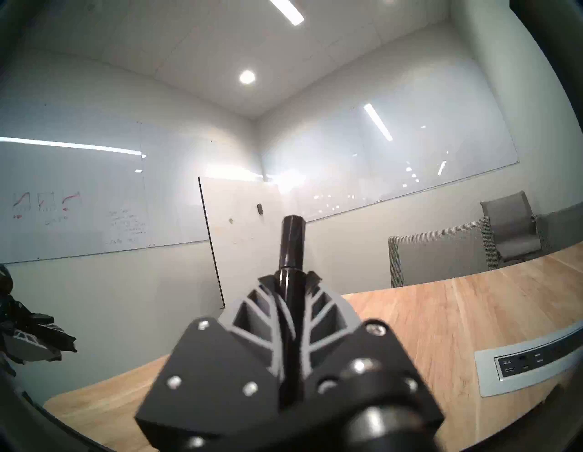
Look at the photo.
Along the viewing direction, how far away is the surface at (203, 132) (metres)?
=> 2.609 m
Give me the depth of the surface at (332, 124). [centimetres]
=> 268.8 cm
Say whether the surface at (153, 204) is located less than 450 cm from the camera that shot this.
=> Yes
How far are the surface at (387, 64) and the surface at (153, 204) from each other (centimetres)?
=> 290.6 cm
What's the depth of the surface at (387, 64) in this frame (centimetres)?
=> 227.6 cm
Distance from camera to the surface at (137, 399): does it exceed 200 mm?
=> Yes
